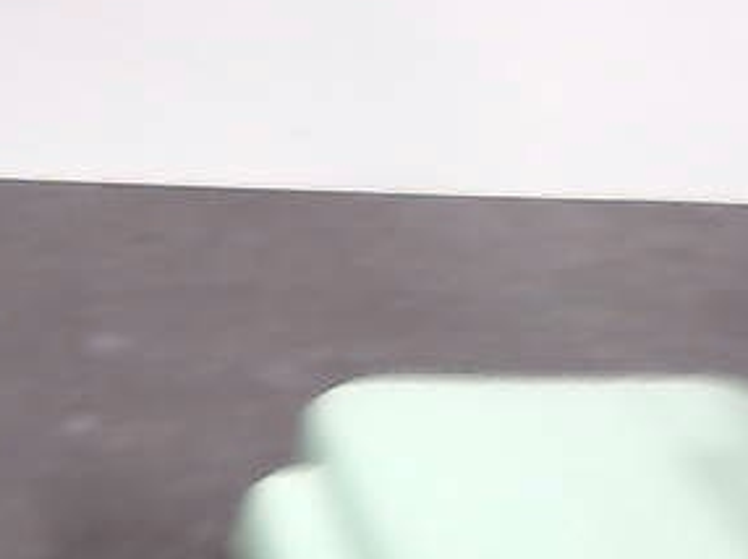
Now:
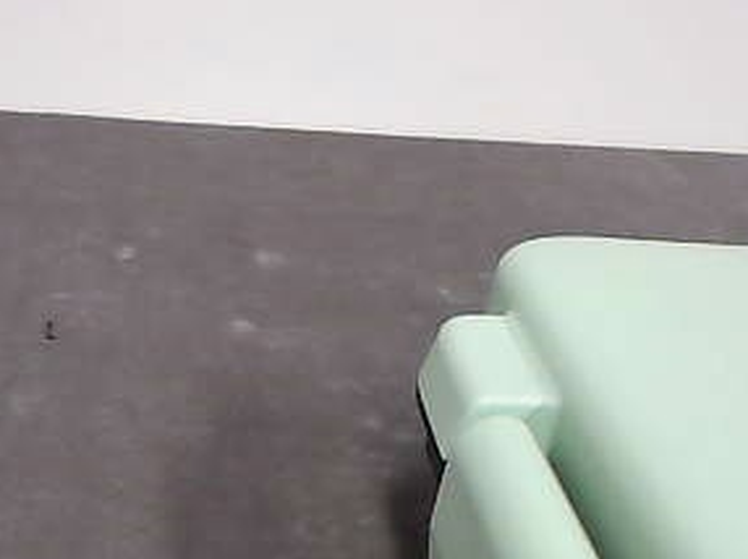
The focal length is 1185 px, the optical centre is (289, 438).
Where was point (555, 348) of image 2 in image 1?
[360, 514]
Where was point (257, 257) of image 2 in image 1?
[93, 342]
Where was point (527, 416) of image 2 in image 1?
out of view
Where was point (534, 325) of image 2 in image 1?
[342, 483]
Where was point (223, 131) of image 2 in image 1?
[60, 190]
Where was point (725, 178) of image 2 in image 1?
[543, 230]
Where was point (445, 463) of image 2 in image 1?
out of view
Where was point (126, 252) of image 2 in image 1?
out of view
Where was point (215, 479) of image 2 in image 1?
out of view
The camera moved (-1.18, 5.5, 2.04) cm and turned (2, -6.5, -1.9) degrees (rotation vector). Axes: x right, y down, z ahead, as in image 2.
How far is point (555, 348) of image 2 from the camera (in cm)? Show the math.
Match in image 1: (360, 514)
Lens distortion: small
Without the rotation = (360, 514) rotated by (-2, 6.5, 1.9) degrees = (494, 562)
Parallax in y = 562 − 348 = 214 px
Pixels from centre = 562 − 438 = 124 px
Depth = (focal length × move down − pixels from centre × move ahead) / parallax = (1185 × 5.5 − 124 × 2.04) / 214 = (6517.5 − 252.96) / 214 = 6264.54 / 214 = 29.3 cm
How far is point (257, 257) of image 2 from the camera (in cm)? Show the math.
Match in image 1: (93, 342)
Lens distortion: small
Without the rotation = (93, 342) rotated by (-2, 6.5, 1.9) degrees = (232, 380)
Parallax in y = 380 − 257 = 123 px
Pixels from centre = 380 − 438 = -58 px
Depth = (focal length × move down − pixels from centre × move ahead) / parallax = (1185 × 5.5 − (-58) × 2.04) / 123 = (6517.5 − (-118.32)) / 123 = 6635.82 / 123 = 53.9 cm
